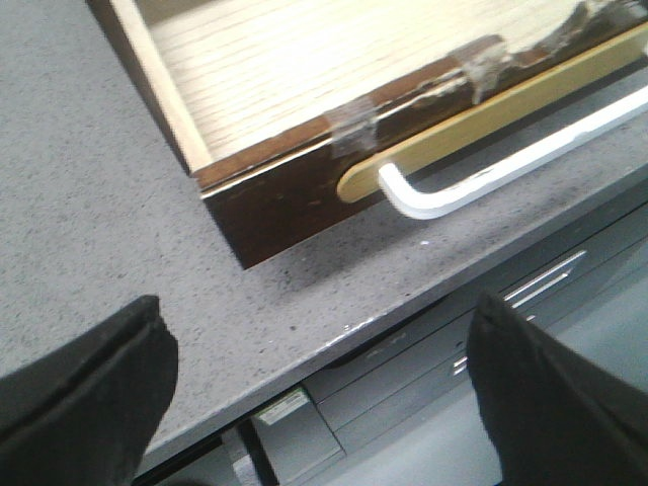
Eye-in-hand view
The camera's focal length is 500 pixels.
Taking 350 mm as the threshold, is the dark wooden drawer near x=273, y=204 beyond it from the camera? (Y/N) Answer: N.
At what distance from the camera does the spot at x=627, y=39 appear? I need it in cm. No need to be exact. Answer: 23 cm.
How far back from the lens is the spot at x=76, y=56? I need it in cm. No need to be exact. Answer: 51 cm.
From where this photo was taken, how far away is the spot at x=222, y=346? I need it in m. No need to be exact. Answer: 0.35 m.
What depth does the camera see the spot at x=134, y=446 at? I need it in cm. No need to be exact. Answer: 9 cm.
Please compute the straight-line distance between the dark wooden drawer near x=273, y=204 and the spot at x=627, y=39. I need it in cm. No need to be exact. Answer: 18 cm.
